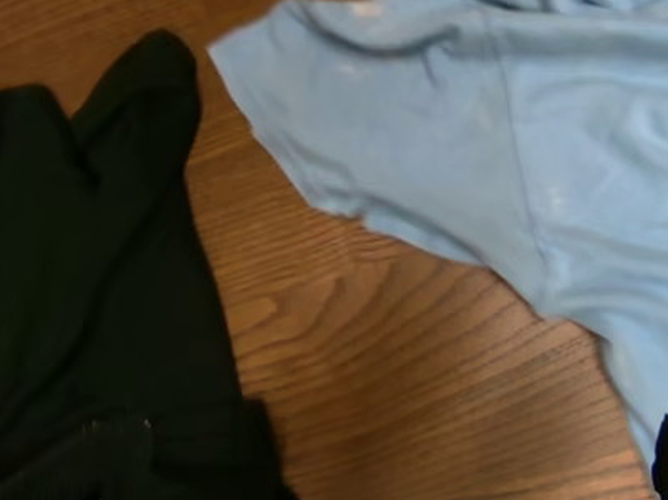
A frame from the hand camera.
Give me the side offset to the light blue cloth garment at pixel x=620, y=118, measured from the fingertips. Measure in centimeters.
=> Laterally, the light blue cloth garment at pixel x=620, y=118 lies away from the gripper tips by 11.1 cm right.
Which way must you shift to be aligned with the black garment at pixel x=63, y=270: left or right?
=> Relative to my fingers, the black garment at pixel x=63, y=270 is on my left.
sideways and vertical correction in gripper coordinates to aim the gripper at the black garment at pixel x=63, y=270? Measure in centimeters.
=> Aligning the claw with the black garment at pixel x=63, y=270 in the gripper frame takes 18.9 cm left and 7.3 cm down.
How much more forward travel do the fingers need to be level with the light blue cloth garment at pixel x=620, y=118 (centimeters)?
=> Along where the gripper points, the separation between its tips and the light blue cloth garment at pixel x=620, y=118 is 20.2 cm.
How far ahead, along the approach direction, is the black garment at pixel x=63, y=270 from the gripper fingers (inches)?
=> The axial distance from the jaws to the black garment at pixel x=63, y=270 is 7.4 in.
